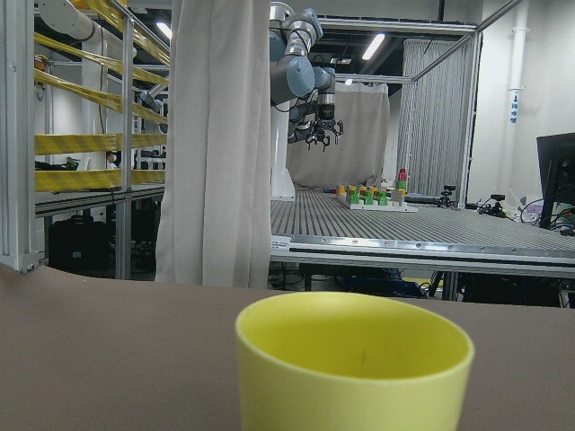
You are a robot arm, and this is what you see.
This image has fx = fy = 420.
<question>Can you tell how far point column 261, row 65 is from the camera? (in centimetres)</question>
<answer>99.9</answer>
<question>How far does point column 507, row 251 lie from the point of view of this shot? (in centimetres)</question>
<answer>104.8</answer>
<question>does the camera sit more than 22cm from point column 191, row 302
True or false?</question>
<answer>True</answer>
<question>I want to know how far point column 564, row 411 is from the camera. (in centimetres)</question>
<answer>25.4</answer>
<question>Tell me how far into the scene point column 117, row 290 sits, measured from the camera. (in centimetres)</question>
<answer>44.2</answer>
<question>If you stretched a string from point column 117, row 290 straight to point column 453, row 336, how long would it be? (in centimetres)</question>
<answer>37.4</answer>
